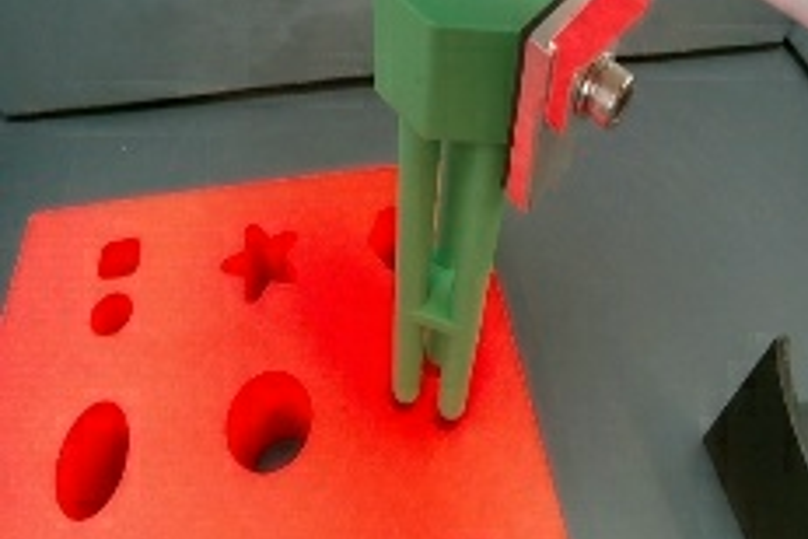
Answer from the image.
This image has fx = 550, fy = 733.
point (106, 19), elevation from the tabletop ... 4 cm
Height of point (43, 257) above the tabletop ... 5 cm
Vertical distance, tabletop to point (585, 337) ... 0 cm
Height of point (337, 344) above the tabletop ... 5 cm
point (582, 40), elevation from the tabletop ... 21 cm
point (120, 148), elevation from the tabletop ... 0 cm
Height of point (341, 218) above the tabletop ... 5 cm
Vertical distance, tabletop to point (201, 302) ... 5 cm
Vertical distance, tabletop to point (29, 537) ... 5 cm
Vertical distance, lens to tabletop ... 27 cm
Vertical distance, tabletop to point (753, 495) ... 2 cm
